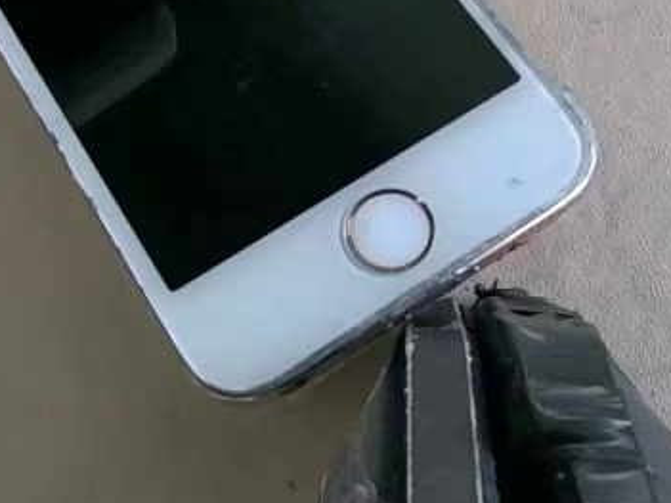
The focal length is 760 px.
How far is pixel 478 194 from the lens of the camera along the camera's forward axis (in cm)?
9.3

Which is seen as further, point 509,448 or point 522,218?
point 522,218

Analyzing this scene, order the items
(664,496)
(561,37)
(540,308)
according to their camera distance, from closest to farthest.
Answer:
(664,496)
(540,308)
(561,37)

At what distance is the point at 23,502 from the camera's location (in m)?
0.111

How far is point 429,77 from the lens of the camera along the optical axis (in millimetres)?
98

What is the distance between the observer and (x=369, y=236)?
92 mm

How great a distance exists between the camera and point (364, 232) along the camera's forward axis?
92 millimetres

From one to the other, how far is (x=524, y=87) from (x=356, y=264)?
1.26 inches

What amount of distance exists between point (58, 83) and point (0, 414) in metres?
0.050

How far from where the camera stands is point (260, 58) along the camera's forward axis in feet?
0.331

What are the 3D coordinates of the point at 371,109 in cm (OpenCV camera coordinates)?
(0.5, -1.8, 9.7)

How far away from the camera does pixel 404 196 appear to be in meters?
0.093

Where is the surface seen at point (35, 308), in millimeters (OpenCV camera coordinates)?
(-45, 9, 118)

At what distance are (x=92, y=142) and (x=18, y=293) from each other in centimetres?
3.3

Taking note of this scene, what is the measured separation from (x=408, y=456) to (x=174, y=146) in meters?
0.053

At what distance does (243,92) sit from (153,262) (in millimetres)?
25

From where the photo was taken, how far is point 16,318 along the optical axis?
118 mm

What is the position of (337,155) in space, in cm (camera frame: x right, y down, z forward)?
(0.0, -1.2, 9.5)

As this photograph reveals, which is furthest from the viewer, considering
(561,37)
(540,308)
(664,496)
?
(561,37)

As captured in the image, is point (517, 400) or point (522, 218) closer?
point (517, 400)

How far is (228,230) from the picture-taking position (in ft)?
0.308

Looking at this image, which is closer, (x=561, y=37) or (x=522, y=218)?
(x=522, y=218)
